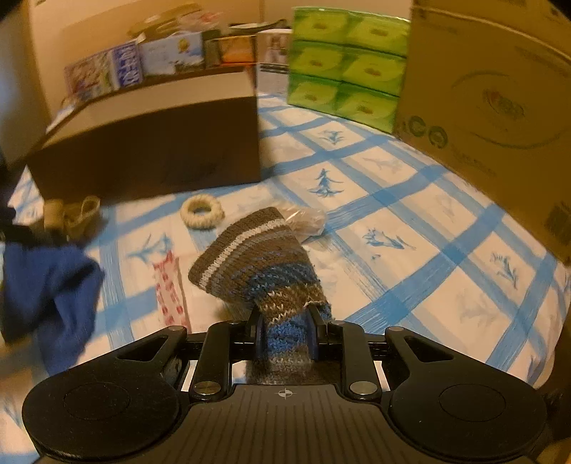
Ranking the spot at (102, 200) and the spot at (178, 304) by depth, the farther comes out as the spot at (102, 200).
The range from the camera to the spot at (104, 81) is 0.632 m.
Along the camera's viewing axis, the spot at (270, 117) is 0.496 m out.
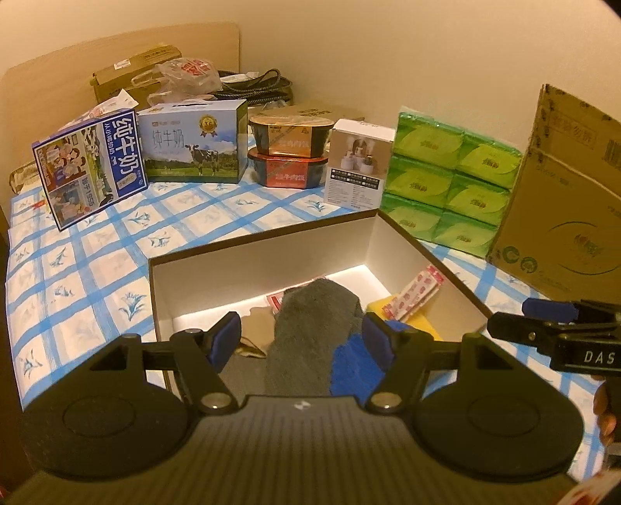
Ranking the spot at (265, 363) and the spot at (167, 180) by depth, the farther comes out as the spot at (167, 180).
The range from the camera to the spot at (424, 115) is 0.481 m.
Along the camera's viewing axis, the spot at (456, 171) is 0.486 m out.
